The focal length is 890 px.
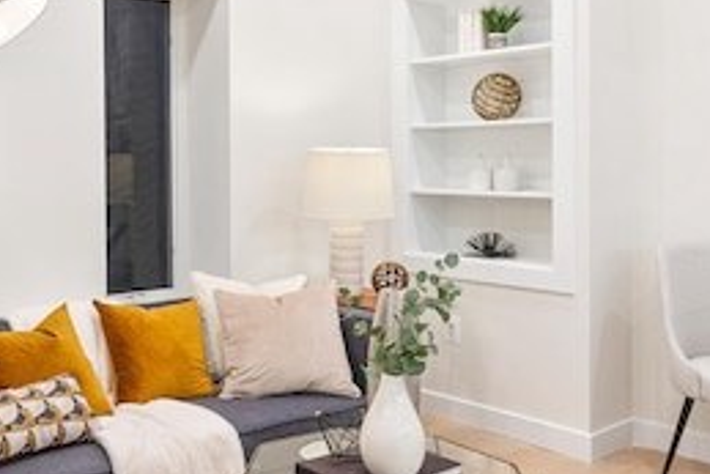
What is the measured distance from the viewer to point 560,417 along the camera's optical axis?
397 cm

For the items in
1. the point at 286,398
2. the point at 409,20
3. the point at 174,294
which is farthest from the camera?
the point at 409,20

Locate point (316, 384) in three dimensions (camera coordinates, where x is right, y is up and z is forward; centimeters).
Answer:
(-15, -52, 317)

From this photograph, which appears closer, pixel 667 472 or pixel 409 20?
pixel 667 472

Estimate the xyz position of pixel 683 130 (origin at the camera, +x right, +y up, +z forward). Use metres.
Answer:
(1.34, 0.45, 3.89)

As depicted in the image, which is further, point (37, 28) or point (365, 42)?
point (365, 42)

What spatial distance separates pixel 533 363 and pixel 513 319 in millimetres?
205

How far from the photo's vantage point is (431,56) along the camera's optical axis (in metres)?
4.52

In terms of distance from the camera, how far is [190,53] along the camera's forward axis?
4.05 m

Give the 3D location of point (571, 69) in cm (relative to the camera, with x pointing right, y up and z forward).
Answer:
(88, 70, 381)

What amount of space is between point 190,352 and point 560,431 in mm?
1709

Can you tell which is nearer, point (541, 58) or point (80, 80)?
point (80, 80)

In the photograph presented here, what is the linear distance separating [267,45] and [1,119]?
138 centimetres

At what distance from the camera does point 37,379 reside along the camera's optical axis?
263 centimetres

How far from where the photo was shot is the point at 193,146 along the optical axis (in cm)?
409

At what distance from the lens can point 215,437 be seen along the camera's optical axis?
263cm

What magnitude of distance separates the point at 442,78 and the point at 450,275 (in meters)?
1.02

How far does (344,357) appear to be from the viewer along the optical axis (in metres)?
3.28

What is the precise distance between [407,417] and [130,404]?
1204 millimetres

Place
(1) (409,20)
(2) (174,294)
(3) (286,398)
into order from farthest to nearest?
(1) (409,20) → (2) (174,294) → (3) (286,398)

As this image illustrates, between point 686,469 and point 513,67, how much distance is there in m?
1.87

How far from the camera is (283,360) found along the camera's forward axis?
3136mm

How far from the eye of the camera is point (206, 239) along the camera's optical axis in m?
4.05
